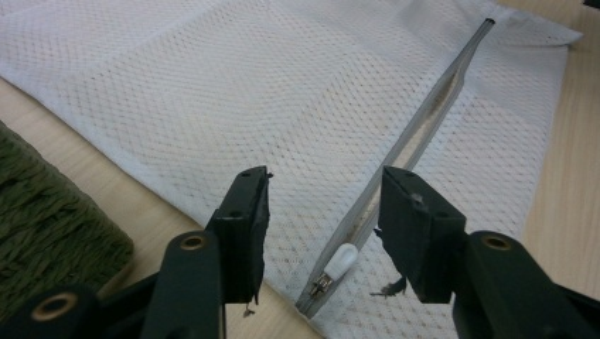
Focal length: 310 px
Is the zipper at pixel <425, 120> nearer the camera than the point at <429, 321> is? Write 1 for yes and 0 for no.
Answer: 0
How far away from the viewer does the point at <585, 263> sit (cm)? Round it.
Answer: 18 cm
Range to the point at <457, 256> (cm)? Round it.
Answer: 7 cm
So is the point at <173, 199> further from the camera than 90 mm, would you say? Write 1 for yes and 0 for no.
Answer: 1
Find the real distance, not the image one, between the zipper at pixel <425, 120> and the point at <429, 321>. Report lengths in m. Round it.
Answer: 0.14 m
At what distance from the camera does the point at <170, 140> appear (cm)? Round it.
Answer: 21 cm
